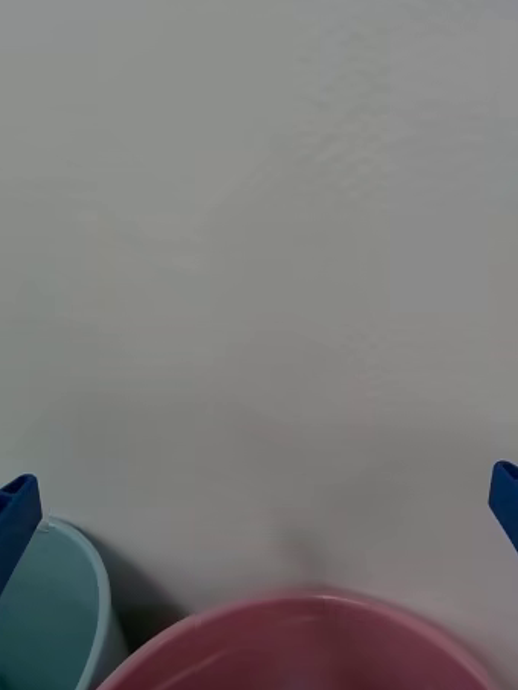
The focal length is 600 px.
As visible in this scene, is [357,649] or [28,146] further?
[357,649]

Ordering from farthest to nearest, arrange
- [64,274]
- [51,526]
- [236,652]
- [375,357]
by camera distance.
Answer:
[51,526], [236,652], [64,274], [375,357]

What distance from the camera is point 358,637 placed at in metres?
0.239

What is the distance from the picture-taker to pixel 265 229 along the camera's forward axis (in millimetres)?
176

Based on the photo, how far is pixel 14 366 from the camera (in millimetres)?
262

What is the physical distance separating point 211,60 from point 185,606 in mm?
253

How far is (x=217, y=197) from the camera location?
178mm

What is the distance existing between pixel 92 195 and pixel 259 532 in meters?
0.146

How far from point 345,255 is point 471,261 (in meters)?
0.035

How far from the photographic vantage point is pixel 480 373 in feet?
0.559

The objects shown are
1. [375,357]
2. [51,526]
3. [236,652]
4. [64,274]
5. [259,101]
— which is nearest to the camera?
[259,101]

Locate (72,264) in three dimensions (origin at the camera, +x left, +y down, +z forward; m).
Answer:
(0.068, -0.029, 0.216)

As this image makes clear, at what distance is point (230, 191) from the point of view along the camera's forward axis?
0.575 feet

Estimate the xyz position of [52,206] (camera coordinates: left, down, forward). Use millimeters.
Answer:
(72, -48, 207)

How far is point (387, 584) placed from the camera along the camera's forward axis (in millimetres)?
231

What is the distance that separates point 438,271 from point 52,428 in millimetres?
190

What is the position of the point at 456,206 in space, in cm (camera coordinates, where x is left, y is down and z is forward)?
(-5.0, -3.5, 15.0)

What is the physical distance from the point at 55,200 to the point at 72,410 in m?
0.096

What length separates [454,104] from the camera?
0.455 feet

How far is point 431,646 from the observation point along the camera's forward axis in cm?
21.8

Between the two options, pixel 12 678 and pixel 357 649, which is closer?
pixel 357 649

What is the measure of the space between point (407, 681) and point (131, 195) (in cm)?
20.7

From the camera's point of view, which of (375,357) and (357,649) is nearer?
(375,357)
